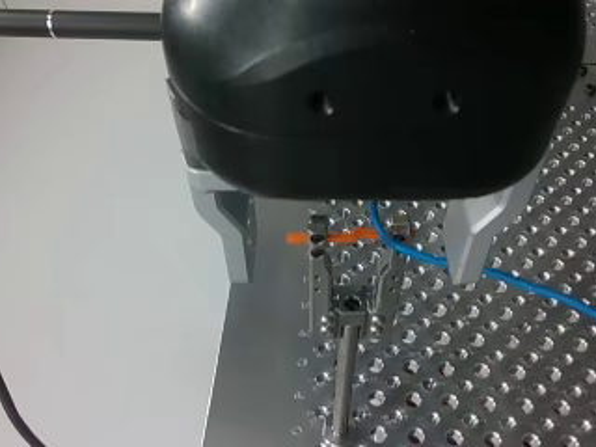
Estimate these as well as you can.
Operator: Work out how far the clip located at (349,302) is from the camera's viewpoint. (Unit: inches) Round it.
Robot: 8
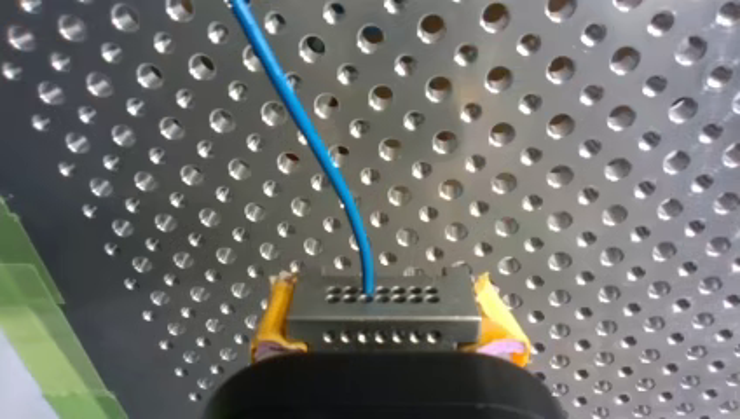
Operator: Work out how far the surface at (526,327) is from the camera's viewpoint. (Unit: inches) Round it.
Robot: 9
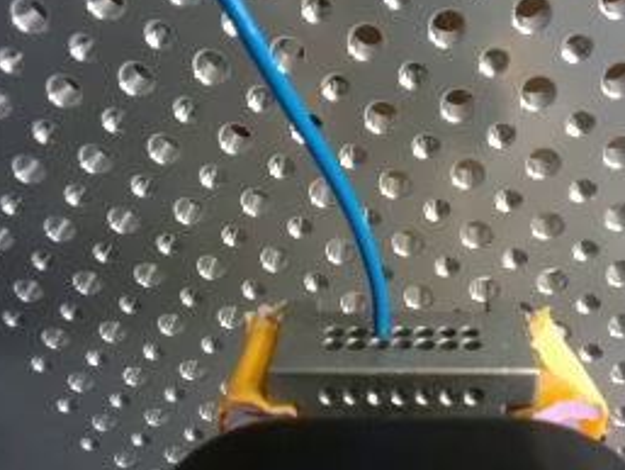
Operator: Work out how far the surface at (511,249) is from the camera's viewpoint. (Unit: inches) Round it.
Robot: 8
